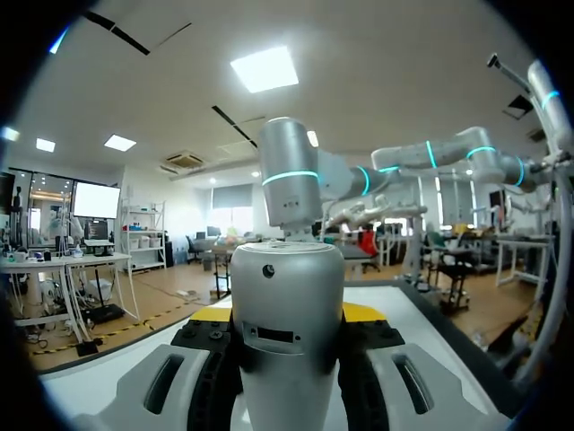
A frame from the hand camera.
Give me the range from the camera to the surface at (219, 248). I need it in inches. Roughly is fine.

The camera is 87 inches from the surface at (219, 248).

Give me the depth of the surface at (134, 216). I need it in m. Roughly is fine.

Roughly 3.52 meters from the viewpoint.

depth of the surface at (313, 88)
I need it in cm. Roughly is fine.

That's 187 centimeters.

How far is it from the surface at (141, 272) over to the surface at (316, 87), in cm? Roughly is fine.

Roughly 492 centimeters in a straight line.

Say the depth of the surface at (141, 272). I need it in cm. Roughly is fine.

I'd say 329 centimeters.

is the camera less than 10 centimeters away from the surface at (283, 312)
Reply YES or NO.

YES

